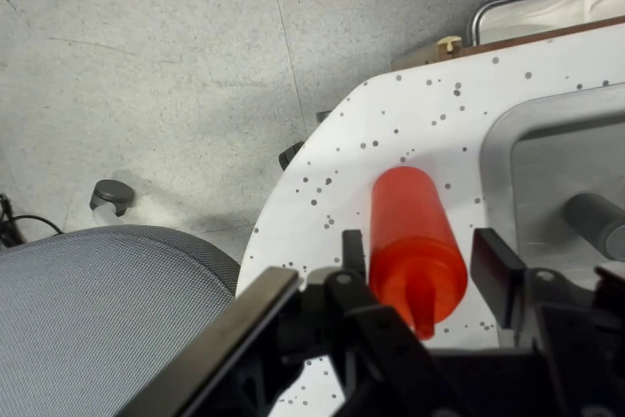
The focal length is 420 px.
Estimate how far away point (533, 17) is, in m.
0.305
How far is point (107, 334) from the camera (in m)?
0.372
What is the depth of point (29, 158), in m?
0.810
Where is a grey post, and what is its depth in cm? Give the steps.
Pixel: (609, 228)
Edge pixels: (593, 247), (618, 207)
Size in pixels = sqrt((618 - 593)^2 + (247 - 207)^2) = 47 px
Physical size: about 2.9 cm
Depth = focal length * physical size / size in pixels = 420 * 2.9 / 47 = 25.9 cm
